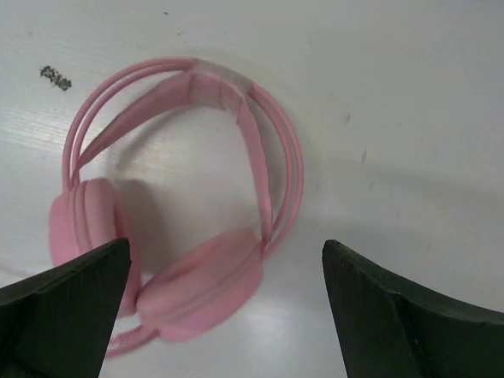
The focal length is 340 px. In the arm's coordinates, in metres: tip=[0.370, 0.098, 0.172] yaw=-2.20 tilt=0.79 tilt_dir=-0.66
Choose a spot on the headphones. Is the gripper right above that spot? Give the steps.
Headphones: at (204, 286)
Going straight down, the gripper lands at: (226, 209)
Gap right in the image ≈ -0.013 m
Gap up in the image ≈ -0.040 m
Image right, in the arm's axes = (cos(yaw), sin(yaw)) = (cos(-2.20), sin(-2.20)) = (-0.589, -0.808)
Image up, in the arm's axes = (-sin(yaw), cos(yaw)) = (0.808, -0.589)
Move = gap right * image right + gap up * image up = -0.013 * (-0.589, -0.808) + (-0.040) * (0.808, -0.589) = (-0.025, 0.034) m
Goal = tip + move = (0.370, 0.098) + (-0.025, 0.034) = (0.345, 0.132) m
Length of the move = sqrt((-0.025)^2 + 0.034^2) = 0.042 m
Lined up (within 0.02 m)? 0.042 >= 0.02, so no
